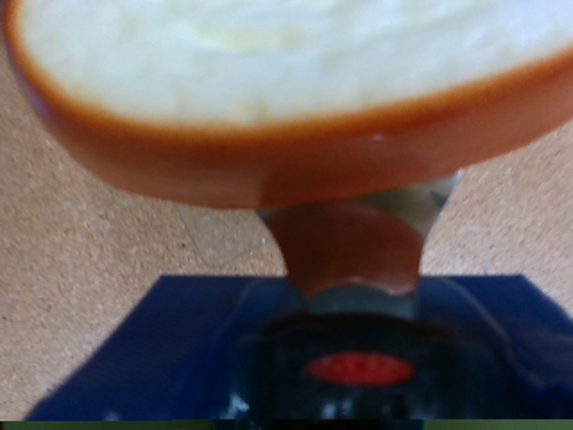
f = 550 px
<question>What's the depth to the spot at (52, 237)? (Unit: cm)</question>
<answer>Close to 30.2 cm.</answer>
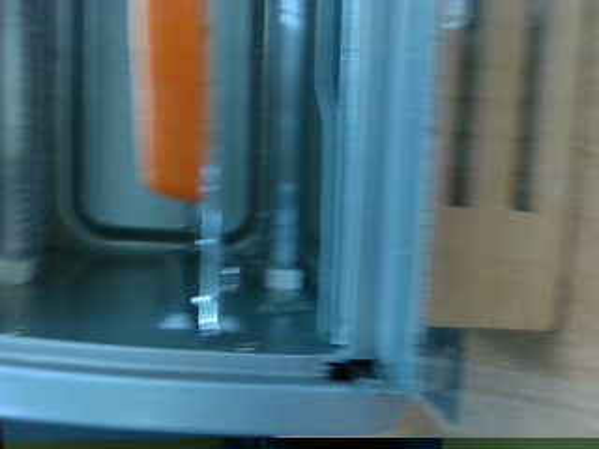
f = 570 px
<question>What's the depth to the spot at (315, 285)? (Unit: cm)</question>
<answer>Close to 31.0 cm.</answer>
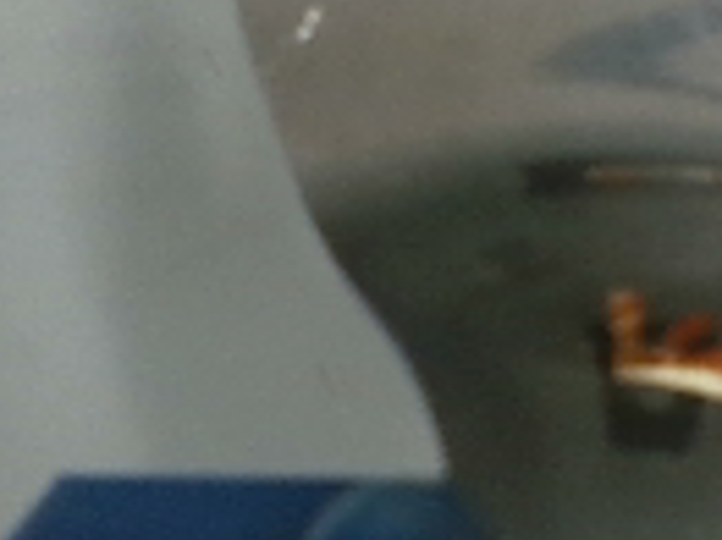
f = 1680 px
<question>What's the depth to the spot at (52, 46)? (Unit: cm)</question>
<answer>Close to 17.7 cm.</answer>
